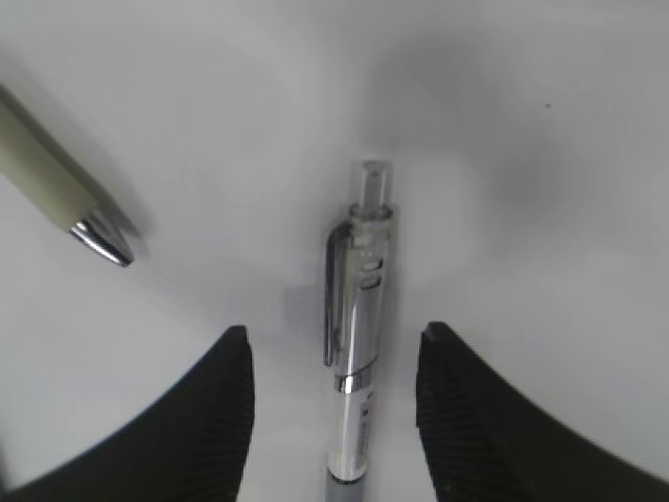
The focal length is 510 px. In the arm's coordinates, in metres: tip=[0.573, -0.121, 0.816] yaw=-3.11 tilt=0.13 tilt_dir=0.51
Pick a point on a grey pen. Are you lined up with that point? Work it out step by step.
Grey pen: at (355, 313)
Spot straight below the gripper: (337, 300)
Offset right in the picture ≈ 0.005 m
Offset up in the picture ≈ -0.003 m
Picture right, in the arm's axes = (cos(yaw), sin(yaw)) = (cos(-3.11), sin(-3.11)) = (-1.000, -0.032)
Picture up, in the arm's axes = (-sin(yaw), cos(yaw)) = (0.032, -1.000)
Move = offset right × picture right + offset up × picture up = 0.005 × (-1.000, -0.032) + (-0.003) × (0.032, -1.000) = (-0.005, 0.003) m
New position = tip + move = (0.573, -0.121) + (-0.005, 0.003) = (0.568, -0.118) m
Distance to move = √((-0.005)² + 0.003²) = 0.006 m
Lined up (within 0.02 m)? 0.006 < 0.02, so yes
